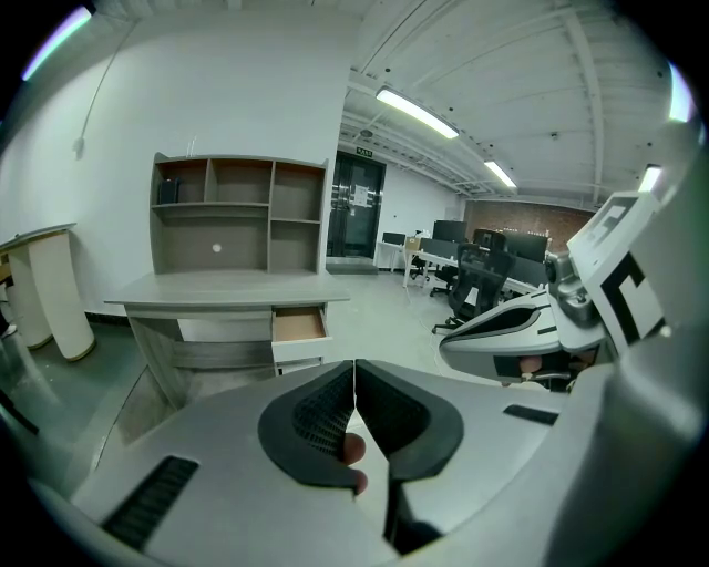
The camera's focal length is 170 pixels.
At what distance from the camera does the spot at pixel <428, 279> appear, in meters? The depth is 3.752 meters.
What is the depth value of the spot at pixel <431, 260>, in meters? Approximately 2.444 meters.
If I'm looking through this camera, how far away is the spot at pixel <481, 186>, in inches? Close to 142.8 inches.
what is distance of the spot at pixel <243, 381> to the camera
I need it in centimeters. About 86.1 centimeters.
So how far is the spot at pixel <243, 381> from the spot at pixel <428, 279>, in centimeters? Straight line: 385.0 centimeters.
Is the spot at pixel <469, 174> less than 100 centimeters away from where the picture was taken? no
